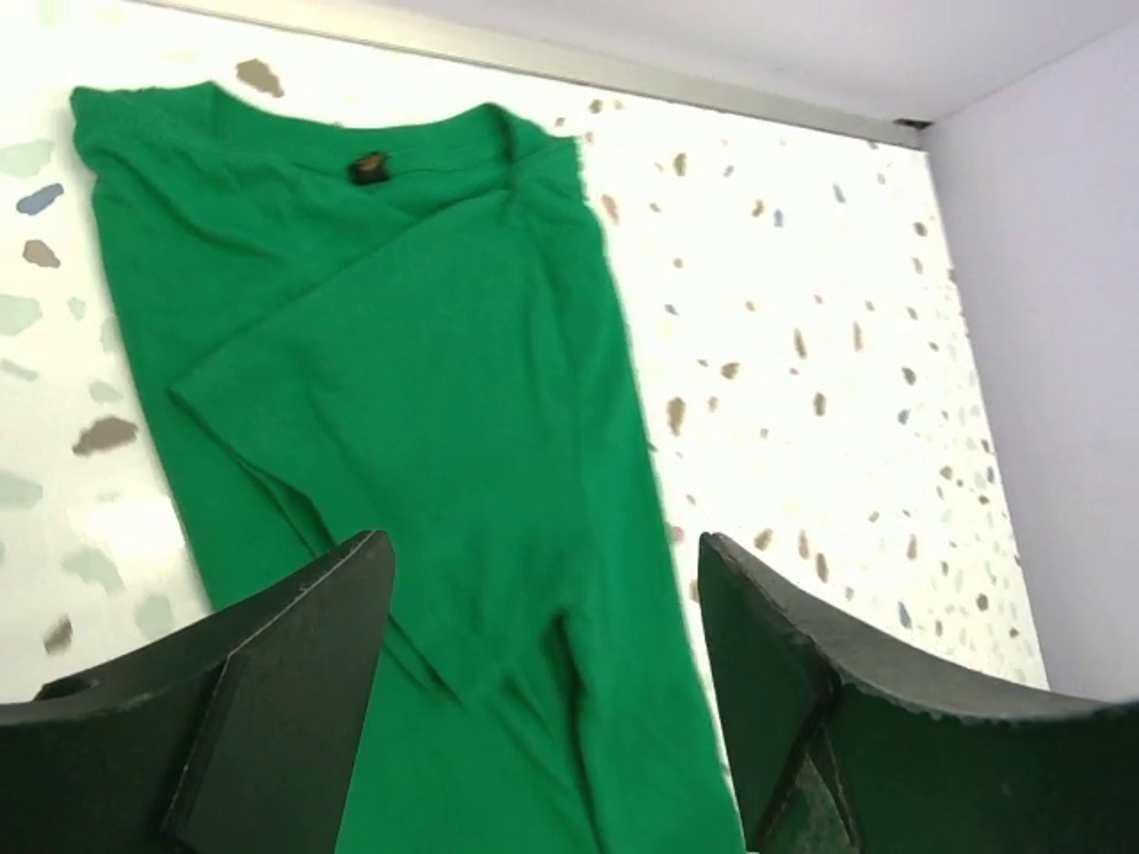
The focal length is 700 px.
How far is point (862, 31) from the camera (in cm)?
45.8
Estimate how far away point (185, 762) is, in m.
0.070
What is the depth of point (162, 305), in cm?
24.9
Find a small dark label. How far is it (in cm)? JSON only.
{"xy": [369, 169], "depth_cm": 30.1}
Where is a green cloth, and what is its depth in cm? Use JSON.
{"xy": [394, 354], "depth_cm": 29.3}
